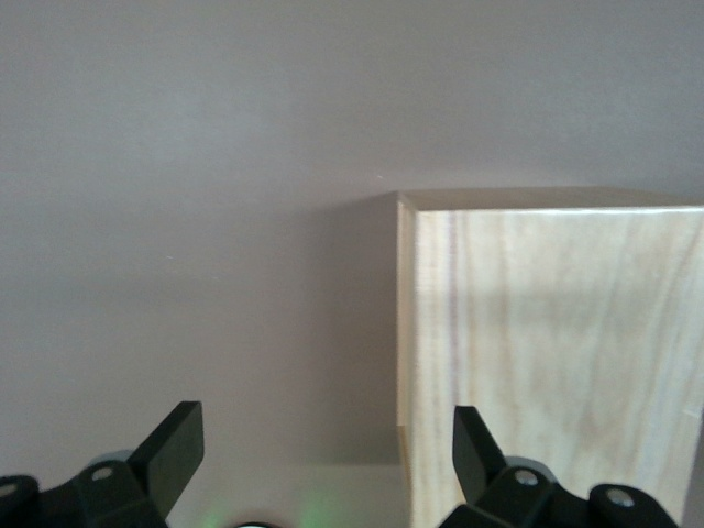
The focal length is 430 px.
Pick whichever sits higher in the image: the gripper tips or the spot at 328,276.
the spot at 328,276
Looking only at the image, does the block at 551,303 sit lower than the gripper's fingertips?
no
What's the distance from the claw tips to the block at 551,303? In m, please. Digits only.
0.259
